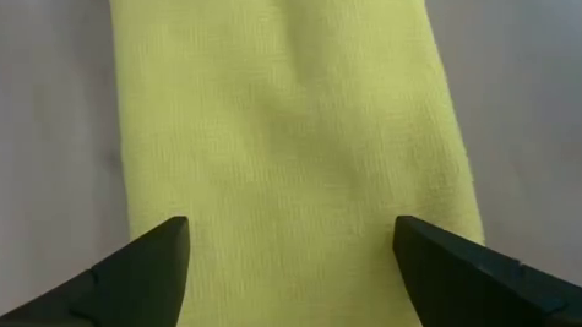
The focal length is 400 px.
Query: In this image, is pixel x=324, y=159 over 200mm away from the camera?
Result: no
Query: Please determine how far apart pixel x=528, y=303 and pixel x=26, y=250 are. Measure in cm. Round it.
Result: 14cm
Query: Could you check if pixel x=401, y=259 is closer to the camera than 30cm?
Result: yes
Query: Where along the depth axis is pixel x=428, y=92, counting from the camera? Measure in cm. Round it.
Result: 13cm
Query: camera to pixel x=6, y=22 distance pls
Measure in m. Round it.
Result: 0.14m
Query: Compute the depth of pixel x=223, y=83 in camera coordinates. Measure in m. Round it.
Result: 0.13m
